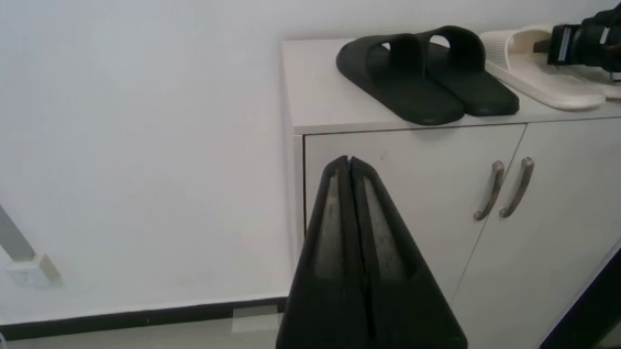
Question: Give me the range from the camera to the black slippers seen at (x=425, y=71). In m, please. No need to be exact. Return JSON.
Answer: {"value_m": 0.36}

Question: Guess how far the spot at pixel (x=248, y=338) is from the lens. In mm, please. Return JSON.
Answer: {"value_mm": 820}

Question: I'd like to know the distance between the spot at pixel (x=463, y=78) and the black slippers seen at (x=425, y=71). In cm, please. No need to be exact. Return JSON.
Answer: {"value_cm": 4}

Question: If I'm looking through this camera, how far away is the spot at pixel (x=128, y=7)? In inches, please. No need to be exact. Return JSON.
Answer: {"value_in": 18}

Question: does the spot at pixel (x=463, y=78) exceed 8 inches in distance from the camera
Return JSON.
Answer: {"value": true}

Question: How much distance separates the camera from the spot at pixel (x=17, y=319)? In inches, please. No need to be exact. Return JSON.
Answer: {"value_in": 30}

